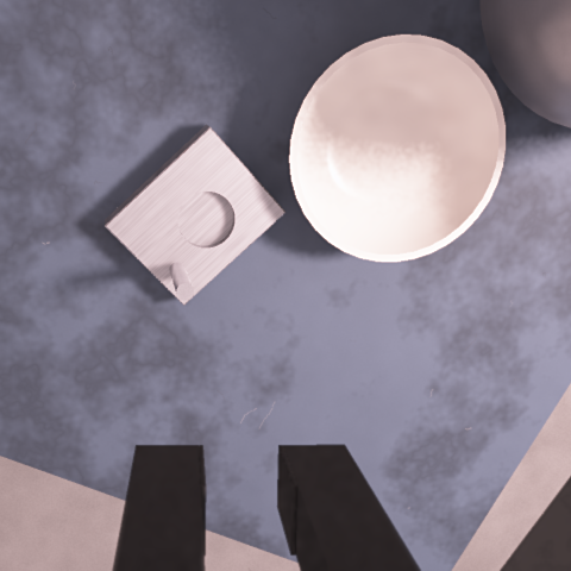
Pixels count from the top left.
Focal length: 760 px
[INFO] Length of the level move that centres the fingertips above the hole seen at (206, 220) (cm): 2.1
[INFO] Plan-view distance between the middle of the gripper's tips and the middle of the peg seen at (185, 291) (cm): 1.8
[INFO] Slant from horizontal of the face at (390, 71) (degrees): 44
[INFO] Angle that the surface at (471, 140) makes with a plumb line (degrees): 37
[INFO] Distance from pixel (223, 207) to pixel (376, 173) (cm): 7.1
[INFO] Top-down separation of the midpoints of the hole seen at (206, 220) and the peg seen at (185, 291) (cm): 2.5
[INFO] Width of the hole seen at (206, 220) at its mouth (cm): 2.5
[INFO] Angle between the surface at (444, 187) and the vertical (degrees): 44
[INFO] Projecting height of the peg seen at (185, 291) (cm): 3.3
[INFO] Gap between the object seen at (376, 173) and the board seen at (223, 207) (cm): 1.1
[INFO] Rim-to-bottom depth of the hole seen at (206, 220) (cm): 0.4
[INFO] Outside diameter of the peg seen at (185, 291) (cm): 0.7
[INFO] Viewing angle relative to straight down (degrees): 21
